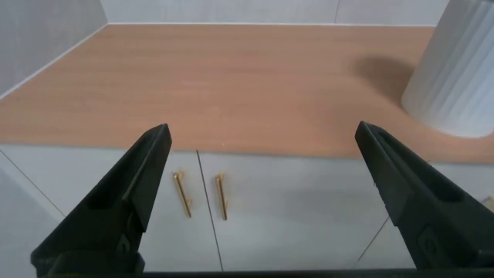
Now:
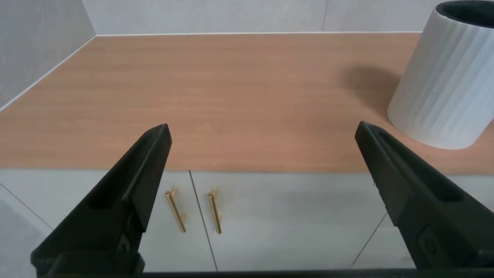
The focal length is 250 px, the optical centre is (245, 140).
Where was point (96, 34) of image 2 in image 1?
[108, 22]
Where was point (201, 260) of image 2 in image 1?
[205, 253]
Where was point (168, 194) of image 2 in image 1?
[176, 175]
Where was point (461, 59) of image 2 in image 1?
[483, 41]
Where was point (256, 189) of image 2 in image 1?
[264, 174]
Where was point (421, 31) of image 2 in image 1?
[435, 24]
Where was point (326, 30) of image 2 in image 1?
[339, 22]
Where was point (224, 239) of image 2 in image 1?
[228, 230]
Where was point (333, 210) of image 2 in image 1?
[341, 200]
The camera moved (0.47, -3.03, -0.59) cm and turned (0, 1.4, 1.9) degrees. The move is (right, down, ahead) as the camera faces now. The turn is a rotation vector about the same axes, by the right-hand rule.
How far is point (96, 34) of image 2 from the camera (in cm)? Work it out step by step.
In image 1: (108, 22)
Lens distortion: small
With the camera's turn undone = (108, 22) rotated by (0, -1.4, -1.9) degrees = (96, 25)
Shift in y = 25 - 34 = -9 px, too small to triangulate
Estimated depth: about 86.7 cm
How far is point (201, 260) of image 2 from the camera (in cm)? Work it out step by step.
In image 1: (205, 253)
Lens distortion: small
With the camera's turn undone = (205, 253) rotated by (0, -1.4, -1.9) degrees = (203, 255)
Shift in y = 255 - 260 = -5 px, too small to triangulate
Estimated depth: about 79.3 cm
